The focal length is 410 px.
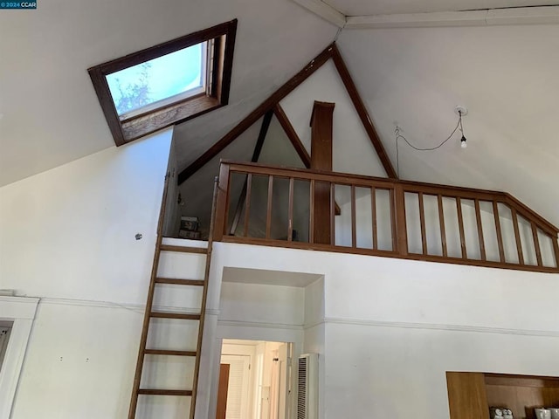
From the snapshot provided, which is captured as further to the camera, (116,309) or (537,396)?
(537,396)

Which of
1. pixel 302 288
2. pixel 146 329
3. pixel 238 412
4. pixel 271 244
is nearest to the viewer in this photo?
pixel 146 329

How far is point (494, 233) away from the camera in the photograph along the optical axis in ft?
16.4

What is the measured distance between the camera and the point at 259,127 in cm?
573

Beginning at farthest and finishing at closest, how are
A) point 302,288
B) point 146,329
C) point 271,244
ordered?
point 302,288 → point 271,244 → point 146,329

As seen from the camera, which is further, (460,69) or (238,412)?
(238,412)

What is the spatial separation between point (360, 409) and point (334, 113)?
359cm

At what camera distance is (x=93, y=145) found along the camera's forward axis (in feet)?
12.6

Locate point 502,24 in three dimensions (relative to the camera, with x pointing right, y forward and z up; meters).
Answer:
(1.85, 3.37, 1.53)

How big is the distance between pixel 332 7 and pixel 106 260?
3.27 meters

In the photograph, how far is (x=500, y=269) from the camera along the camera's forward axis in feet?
13.6

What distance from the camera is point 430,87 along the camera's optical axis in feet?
14.5

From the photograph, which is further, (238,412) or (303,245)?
(238,412)

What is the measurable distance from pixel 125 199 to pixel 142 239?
0.44 m

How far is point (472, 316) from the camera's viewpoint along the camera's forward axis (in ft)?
12.9

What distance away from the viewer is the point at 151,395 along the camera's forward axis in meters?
3.24

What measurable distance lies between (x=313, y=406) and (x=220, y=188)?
7.08ft

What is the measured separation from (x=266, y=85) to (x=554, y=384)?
4.61 m

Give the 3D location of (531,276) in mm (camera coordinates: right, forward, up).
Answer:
(2614, 4215, -693)

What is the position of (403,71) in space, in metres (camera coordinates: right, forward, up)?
(1.39, 4.52, 1.54)

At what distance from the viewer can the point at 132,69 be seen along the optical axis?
11.9 feet

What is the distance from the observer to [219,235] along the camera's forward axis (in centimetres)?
376

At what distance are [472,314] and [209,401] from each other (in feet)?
8.54
